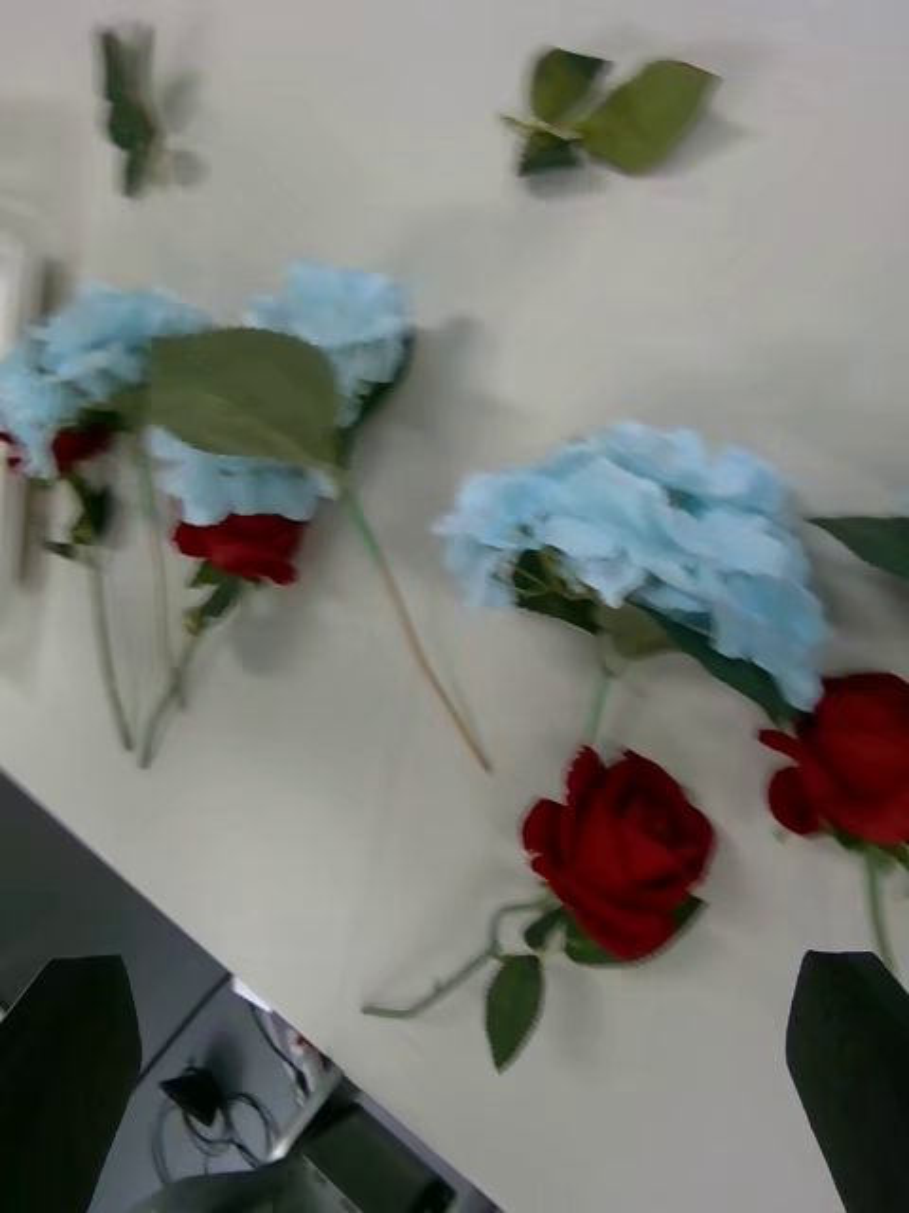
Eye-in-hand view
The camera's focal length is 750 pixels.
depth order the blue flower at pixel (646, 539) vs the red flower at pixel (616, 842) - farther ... The red flower.
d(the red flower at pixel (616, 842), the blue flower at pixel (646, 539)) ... 134 mm.
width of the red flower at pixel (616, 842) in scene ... 79 mm.
